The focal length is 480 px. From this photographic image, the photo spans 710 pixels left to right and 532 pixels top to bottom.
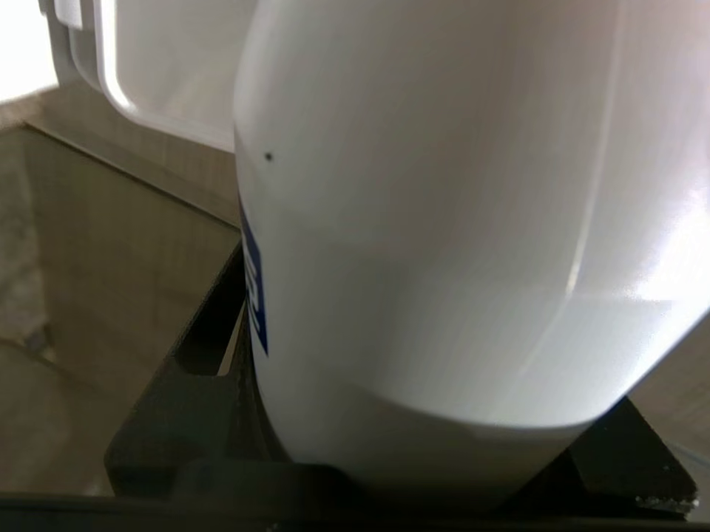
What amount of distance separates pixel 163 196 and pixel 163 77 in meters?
0.481

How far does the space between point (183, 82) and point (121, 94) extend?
0.143 ft

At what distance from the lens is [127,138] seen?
2.258ft

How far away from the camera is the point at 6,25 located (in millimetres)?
241

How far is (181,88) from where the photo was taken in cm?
27.1

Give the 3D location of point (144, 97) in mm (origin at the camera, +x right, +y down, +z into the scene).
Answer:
(-127, -102, 279)

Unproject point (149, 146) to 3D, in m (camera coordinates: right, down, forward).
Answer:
(-0.304, -0.177, 0.688)

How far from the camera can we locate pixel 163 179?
0.705 metres

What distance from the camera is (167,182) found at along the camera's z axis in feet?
2.315

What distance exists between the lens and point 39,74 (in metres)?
0.273

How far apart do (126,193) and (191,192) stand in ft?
0.359

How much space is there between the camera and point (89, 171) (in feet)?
2.350

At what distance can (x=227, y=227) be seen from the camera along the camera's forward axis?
0.724 metres

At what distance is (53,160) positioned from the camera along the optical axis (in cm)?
71.7

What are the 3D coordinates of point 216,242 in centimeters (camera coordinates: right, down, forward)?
(-21.9, -3.7, 73.8)

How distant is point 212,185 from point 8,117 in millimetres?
305
